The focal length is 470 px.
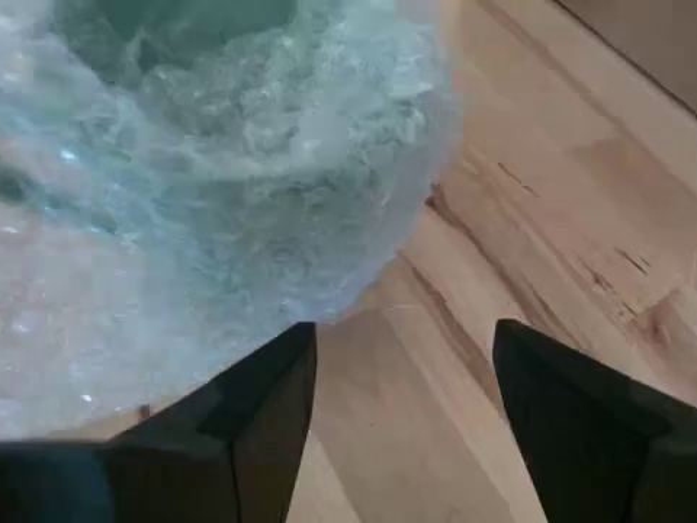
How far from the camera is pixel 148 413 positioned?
0.17 meters

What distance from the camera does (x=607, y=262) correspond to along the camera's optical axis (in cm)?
21.3

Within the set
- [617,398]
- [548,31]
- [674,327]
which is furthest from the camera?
[548,31]

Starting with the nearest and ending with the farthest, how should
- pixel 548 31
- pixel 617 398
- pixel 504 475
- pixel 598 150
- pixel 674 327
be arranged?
pixel 617 398 → pixel 504 475 → pixel 674 327 → pixel 598 150 → pixel 548 31

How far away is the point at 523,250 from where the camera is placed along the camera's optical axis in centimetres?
21.3

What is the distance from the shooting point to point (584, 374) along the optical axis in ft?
0.25

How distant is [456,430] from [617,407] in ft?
0.37

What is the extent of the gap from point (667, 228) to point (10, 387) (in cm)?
28.8

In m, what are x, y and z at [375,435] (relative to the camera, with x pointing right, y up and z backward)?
(0.010, -0.061, -0.166)

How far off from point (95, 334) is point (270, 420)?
0.444ft

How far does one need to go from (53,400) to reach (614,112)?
1.015 ft

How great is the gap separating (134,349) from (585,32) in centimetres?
32.8

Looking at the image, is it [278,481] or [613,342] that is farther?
[613,342]

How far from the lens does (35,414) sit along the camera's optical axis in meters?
0.17

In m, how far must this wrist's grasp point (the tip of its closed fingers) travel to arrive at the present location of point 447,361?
0.08

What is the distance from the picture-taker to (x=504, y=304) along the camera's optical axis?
19.8 cm

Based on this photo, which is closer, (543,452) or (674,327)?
(543,452)

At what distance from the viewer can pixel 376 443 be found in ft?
0.54

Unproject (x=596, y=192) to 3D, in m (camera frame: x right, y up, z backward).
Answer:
(0.127, 0.035, -0.235)

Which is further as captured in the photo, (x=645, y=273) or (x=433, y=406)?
(x=645, y=273)

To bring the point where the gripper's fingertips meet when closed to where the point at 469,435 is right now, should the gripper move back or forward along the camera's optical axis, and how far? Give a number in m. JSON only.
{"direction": "forward", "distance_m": 0.059}

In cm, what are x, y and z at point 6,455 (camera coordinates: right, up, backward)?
(-2.4, -1.4, -3.4)

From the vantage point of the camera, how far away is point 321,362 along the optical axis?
0.18 metres

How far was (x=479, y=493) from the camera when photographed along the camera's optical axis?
15.8 cm

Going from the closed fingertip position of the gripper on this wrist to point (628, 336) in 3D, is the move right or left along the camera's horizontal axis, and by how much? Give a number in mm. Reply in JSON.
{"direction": "right", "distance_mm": 103}

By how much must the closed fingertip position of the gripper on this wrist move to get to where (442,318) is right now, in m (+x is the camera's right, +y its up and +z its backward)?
(0.023, -0.004, -0.084)

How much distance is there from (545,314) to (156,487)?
0.612 feet
